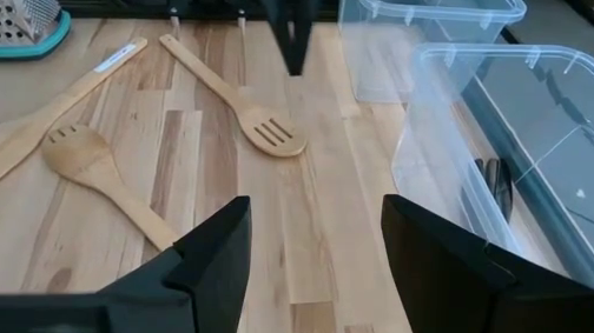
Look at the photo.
(1) distance from fingertips to the wooden utensil near x=272, y=133?
Solution: 0.365 metres.
